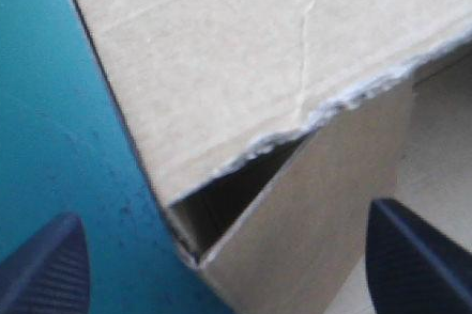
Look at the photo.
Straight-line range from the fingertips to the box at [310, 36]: 2 in.
